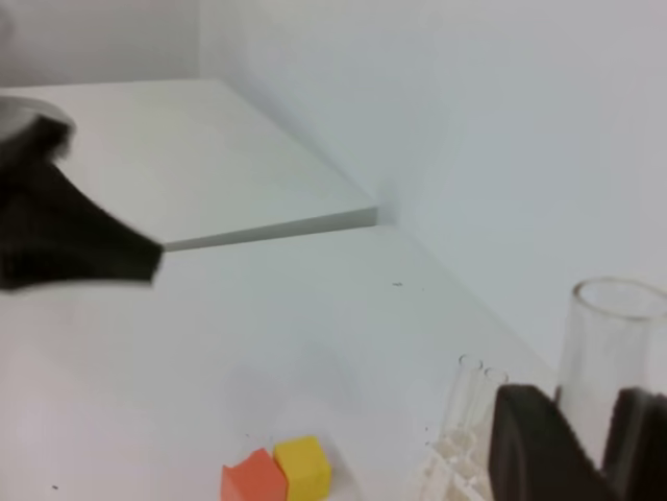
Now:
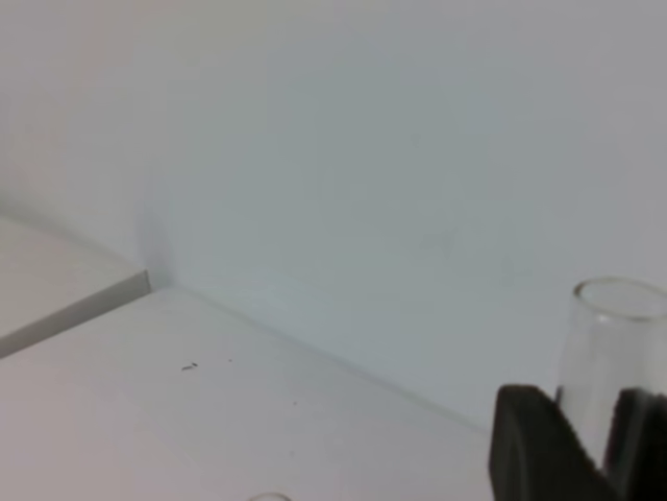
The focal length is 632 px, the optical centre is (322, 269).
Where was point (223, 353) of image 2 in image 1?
[418, 284]
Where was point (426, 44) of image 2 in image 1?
[626, 145]
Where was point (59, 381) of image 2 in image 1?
[316, 266]
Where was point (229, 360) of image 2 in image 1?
[421, 291]
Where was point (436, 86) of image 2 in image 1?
[622, 172]
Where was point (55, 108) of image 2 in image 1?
[354, 75]
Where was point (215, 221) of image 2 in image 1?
[441, 195]
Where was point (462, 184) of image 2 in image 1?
[617, 238]
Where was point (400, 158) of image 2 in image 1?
[584, 206]
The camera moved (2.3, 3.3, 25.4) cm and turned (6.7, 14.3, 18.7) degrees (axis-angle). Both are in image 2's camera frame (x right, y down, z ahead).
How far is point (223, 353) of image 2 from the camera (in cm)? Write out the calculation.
Same point in image 1: (418, 284)
Lens distortion: small
With the camera's turn undone = (418, 284) rotated by (-6.7, -14.3, -18.7) degrees = (274, 351)
Disparity in x = 274 - 223 = 51 px
Pixels from centre = 274 - 322 = -48 px
Depth = (focal length * move right - pixels from centre * move ahead) / disparity = (632 * 2.3 - (-48) * 25.4) / 51 = (1453.6 - (-1219.2)) / 51 = 2672.8 / 51 = 52.4 cm
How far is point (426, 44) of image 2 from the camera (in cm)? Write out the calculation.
Same point in image 1: (626, 145)
Lens distortion: small
With the camera's turn undone = (626, 145) rotated by (-6.7, -14.3, -18.7) degrees = (410, 168)
Disparity in y = 168 - 44 = 124 px
Pixels from centre = 168 - 269 = -101 px
Depth = (focal length * move down - pixels from centre * move ahead) / disparity = (632 * 3.3 - (-101) * 25.4) / 124 = (2085.6 - (-2565.4)) / 124 = 4651 / 124 = 37.5 cm
